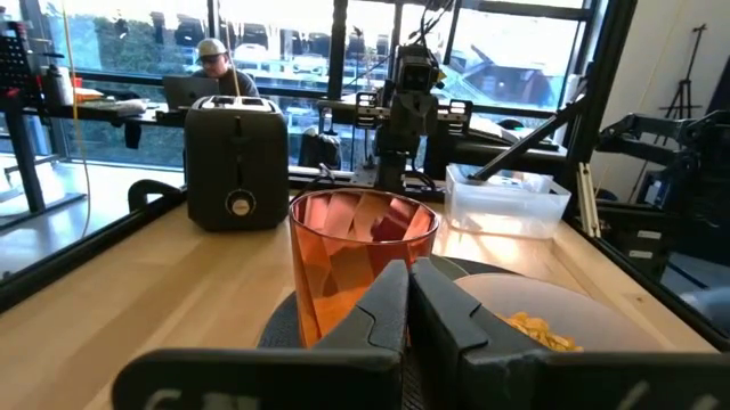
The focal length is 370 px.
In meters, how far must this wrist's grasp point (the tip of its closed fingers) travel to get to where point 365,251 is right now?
0.077

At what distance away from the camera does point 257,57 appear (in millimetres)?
3395

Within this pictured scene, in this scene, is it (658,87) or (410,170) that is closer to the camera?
(410,170)

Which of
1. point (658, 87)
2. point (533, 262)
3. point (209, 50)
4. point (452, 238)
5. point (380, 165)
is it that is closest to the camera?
point (533, 262)

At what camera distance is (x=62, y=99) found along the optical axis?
1918mm

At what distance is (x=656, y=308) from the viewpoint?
44.9 centimetres

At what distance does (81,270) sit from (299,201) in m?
0.352

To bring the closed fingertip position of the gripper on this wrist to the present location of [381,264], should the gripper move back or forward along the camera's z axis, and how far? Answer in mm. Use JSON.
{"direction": "forward", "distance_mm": 80}

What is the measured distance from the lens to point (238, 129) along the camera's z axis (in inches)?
19.47

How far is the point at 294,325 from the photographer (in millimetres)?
360

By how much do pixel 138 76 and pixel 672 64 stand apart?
15.384 feet

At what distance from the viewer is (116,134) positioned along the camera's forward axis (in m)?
3.389

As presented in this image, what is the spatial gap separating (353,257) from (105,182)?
371.9 centimetres

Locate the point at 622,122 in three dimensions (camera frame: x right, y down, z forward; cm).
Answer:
(59.6, -20.3, 85.9)

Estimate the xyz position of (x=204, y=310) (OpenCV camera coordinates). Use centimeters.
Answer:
(-16.7, 10.4, 37.5)

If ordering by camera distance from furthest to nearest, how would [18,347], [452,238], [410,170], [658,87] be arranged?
[658,87], [410,170], [452,238], [18,347]

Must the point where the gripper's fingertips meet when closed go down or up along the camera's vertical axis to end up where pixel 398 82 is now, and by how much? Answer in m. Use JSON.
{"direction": "up", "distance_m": 0.229}

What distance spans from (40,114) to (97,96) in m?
0.327

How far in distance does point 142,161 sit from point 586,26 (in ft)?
13.766

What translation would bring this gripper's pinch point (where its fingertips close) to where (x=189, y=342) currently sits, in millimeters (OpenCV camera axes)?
(-172, 102, 222)

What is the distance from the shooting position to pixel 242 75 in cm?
266.8

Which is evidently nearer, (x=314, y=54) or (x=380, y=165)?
(x=380, y=165)

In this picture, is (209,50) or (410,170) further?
(209,50)

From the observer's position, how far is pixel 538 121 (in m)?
3.421

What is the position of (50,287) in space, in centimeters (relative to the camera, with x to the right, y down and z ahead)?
(-33.6, 8.3, 38.6)

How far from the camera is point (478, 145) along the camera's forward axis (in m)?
1.079

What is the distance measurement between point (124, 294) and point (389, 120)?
465 millimetres
